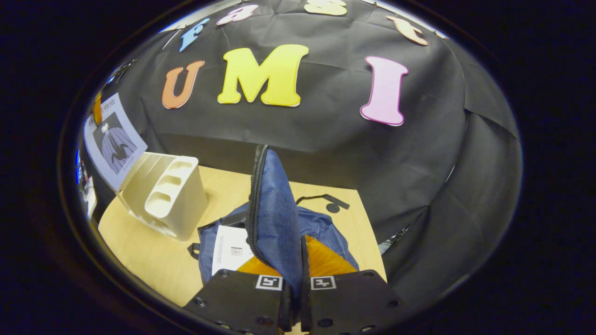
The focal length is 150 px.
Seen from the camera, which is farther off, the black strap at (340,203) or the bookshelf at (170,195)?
the black strap
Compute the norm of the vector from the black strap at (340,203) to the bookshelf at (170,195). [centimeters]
approximately 64.4 centimetres
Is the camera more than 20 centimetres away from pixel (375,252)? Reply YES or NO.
YES
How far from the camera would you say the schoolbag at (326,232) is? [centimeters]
approximately 41.6 centimetres
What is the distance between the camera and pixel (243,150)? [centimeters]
approximately 65.3 centimetres
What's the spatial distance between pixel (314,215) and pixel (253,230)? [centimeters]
approximately 39.2 centimetres
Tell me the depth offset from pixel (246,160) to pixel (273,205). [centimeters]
approximately -58.4 centimetres
